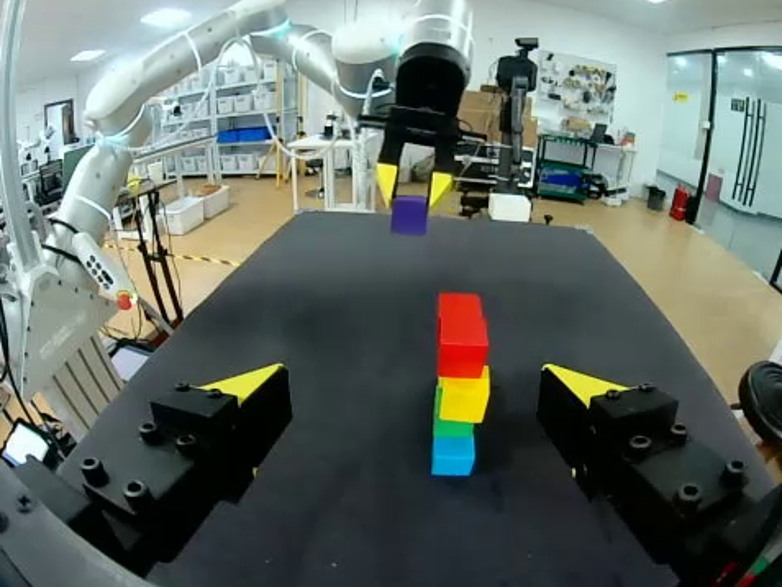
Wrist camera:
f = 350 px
Hey, how wide's the red cube at <461, 322>, in cm? Number only. -> 3.2
Give me the depth of the red cube at <461, 322>. Answer in cm. Number only. -> 22.9
I want to know how far the blue cube at <454, 450> is from the camera. Answer in cm. Number only. -> 22.3
